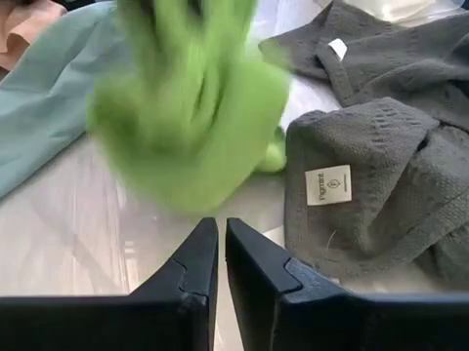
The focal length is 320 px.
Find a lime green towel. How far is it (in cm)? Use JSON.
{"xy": [184, 113], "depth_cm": 14.7}
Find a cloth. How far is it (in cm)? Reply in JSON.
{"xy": [34, 123], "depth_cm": 30.3}
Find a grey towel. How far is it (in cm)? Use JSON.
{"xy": [414, 136], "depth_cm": 19.3}
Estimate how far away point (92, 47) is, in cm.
32.7
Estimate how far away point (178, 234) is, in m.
0.216
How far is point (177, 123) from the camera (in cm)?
14.8
